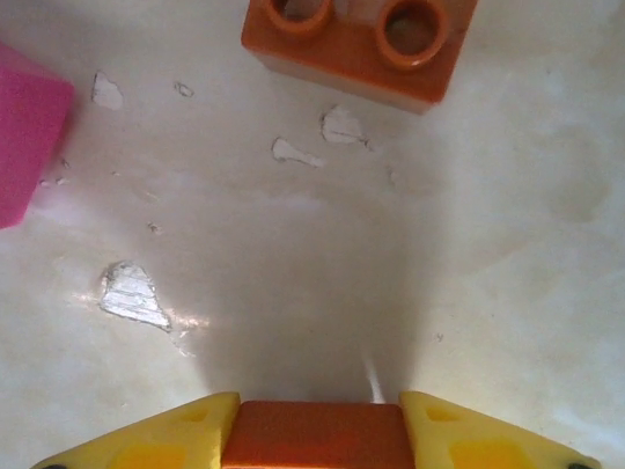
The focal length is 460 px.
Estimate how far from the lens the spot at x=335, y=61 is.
6.7 cm.
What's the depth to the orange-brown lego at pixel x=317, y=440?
7.8 cm.
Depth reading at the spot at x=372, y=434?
7.9 cm.
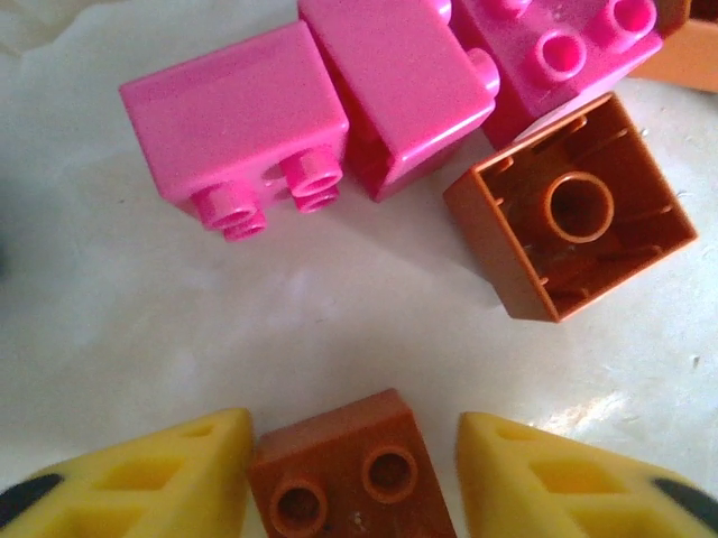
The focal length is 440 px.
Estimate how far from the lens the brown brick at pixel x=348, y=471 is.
7.6 cm.
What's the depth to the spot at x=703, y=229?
10.4 cm.
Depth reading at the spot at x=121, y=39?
9.9 cm.
